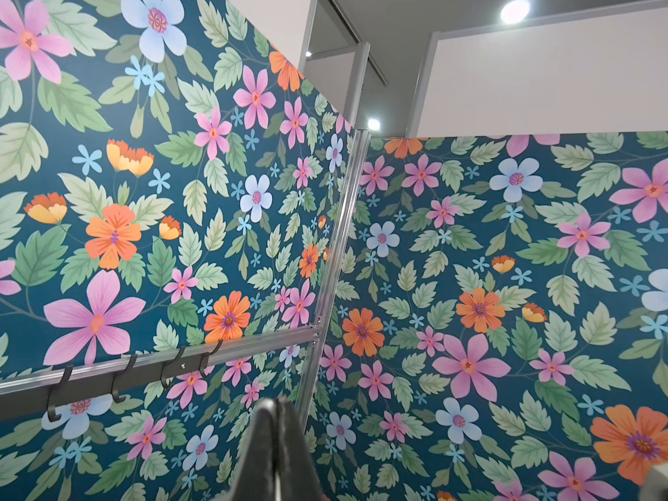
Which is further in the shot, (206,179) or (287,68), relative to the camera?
(287,68)

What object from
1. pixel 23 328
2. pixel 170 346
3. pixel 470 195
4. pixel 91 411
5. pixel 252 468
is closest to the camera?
pixel 252 468

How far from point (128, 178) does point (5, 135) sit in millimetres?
126

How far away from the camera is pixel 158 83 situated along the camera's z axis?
36.9 cm

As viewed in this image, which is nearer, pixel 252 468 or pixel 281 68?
pixel 252 468

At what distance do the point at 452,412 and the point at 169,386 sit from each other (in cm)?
60.6

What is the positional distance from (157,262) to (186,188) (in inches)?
4.57

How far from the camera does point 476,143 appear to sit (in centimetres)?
74.8

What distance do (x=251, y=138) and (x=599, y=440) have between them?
79.1 centimetres

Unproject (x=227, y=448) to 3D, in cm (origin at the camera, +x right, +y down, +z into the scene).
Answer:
(-24.8, 42.8, 67.2)

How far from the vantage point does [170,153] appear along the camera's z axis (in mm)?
406

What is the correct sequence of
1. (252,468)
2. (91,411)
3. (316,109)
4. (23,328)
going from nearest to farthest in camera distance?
(252,468) < (23,328) < (91,411) < (316,109)

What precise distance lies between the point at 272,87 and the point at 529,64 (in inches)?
23.56

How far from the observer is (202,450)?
60.6 centimetres

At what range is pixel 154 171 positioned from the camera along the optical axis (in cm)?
39.1

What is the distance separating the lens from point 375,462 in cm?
80.5

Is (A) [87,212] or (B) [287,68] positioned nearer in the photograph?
(A) [87,212]

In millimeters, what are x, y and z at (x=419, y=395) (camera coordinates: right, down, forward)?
(193, 320, 768)

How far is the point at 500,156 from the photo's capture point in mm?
724

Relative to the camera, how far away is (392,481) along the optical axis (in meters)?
0.783

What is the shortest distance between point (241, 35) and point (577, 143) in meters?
0.645

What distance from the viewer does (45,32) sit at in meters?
0.262

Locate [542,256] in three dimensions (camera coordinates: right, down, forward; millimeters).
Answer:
(397, 11, 680)
